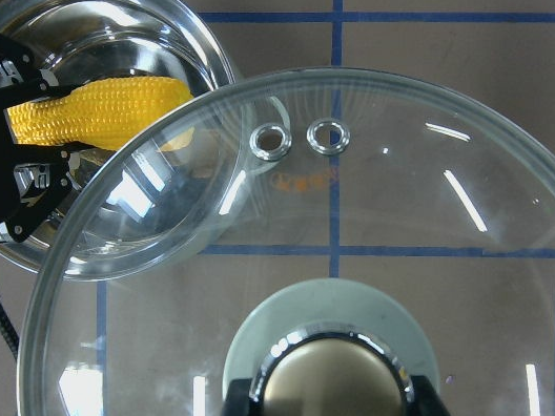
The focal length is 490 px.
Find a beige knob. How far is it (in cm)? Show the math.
Location: (334, 400)
Endpoints: (262, 407), (405, 407)
Size in the image = 405 - 262 = 143 px
Actual size ≈ 4.0 cm
Depth = focal length × actual size / size in the image = 490 × 4.0 / 143 = 13.7 cm
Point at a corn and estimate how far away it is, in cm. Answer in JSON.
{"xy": [103, 113], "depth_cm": 33.3}
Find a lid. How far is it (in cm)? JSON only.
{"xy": [407, 237], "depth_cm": 48.1}
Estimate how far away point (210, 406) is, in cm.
22.6
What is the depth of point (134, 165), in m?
0.216
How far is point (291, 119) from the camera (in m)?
0.220
